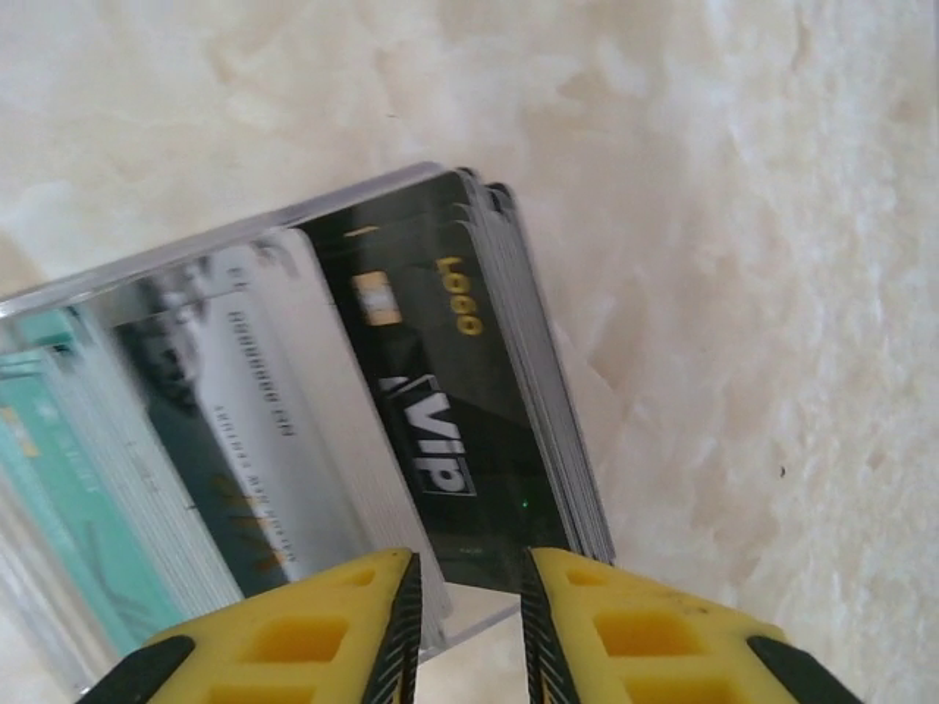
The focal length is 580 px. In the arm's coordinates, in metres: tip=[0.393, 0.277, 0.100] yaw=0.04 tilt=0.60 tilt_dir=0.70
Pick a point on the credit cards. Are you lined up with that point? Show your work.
Credit cards: at (427, 398)
Going straight down, the gripper lands at: (413, 524)
Gap right in the picture ≈ 0.006 m
Gap up in the picture ≈ 0.024 m
Picture right, in the arm's axes = (cos(yaw), sin(yaw)) = (cos(0.04), sin(0.04)) = (0.999, 0.040)
Picture up, in the arm's axes = (-sin(yaw), cos(yaw)) = (-0.040, 0.999)
Move = gap right · picture right + gap up · picture up = 0.006 · (0.999, 0.040) + 0.024 · (-0.040, 0.999) = (0.005, 0.024) m
Target = tip + move = (0.393, 0.277) + (0.005, 0.024) = (0.398, 0.301) m
Distance to move = √(0.005² + 0.024²) = 0.025 m
Lined up (within 0.02 m)? 0.025 ≥ 0.02, so no
